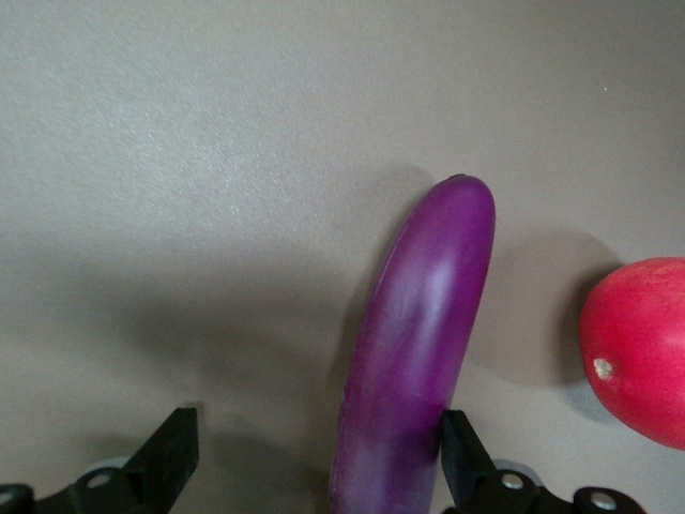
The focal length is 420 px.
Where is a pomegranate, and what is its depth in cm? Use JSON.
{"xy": [642, 348], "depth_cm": 14.7}
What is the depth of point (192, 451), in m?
0.145
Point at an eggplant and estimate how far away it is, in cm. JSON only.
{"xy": [429, 321], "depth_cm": 13.7}
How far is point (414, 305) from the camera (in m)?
0.137
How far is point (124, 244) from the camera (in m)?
0.142
